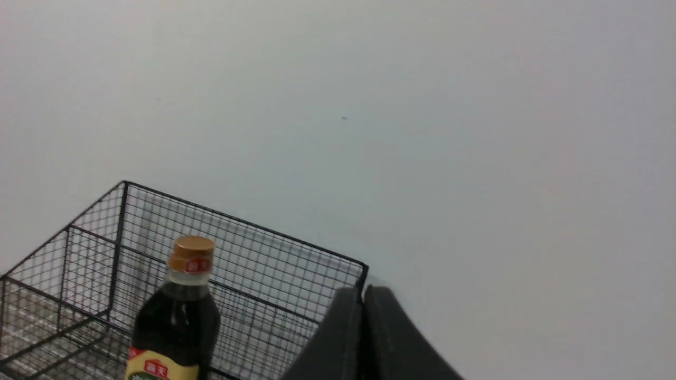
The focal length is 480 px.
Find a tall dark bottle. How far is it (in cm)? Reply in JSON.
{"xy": [177, 323], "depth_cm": 39.7}
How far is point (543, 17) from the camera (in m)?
0.482
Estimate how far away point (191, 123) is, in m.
0.627
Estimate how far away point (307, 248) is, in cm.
60.3
